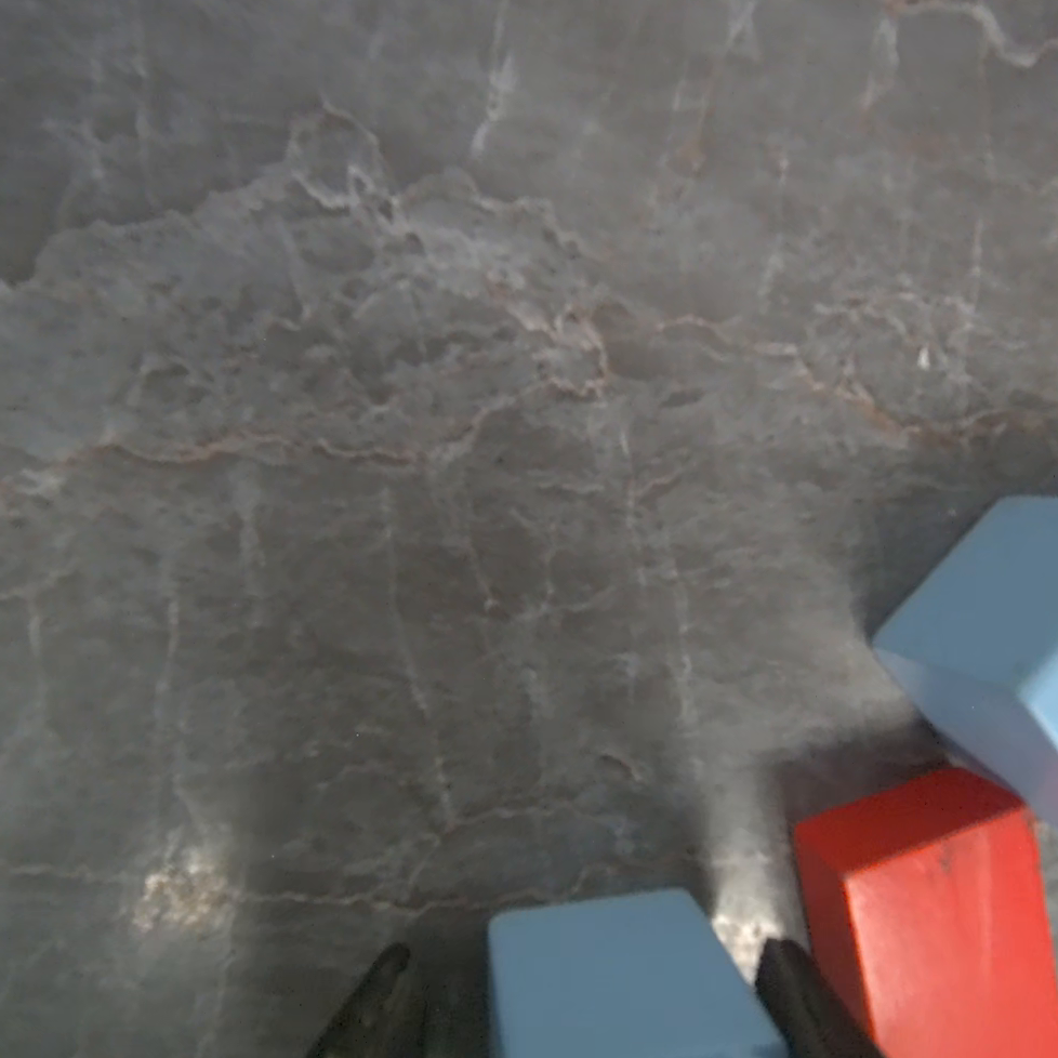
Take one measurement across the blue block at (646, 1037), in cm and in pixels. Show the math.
Real span ≈ 2.9 cm
Edges: (494, 1041), (779, 1035)
Span in the image = √((779 - 494)² + (1041 - 1035)²) = 285 px
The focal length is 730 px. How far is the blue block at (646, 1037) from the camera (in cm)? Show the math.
Depth = focal length · real span / span in the image = 730 · 2.9 / 285 = 7.4 cm
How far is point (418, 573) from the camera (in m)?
0.09
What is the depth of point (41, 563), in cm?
8.5
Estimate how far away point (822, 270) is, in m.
0.10
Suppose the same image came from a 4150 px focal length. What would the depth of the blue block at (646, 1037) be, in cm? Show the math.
Depth = focal length · real span / span in the image = 4150 · 2.9 / 285 = 42.2 cm
